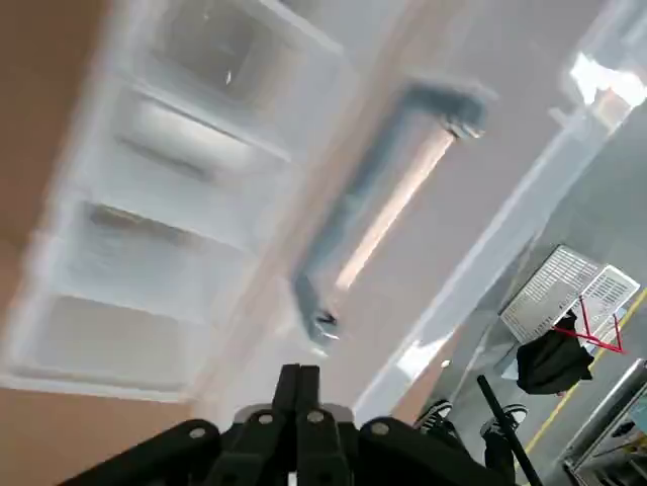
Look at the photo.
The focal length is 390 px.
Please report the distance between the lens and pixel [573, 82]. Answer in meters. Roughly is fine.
0.18m
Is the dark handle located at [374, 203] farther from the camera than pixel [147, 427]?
no
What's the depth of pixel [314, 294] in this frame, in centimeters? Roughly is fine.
25cm
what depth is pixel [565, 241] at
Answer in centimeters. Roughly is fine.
149cm
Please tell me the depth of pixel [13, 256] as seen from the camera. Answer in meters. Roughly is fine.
0.27m
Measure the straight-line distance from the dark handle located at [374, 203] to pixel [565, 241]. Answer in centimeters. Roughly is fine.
154cm
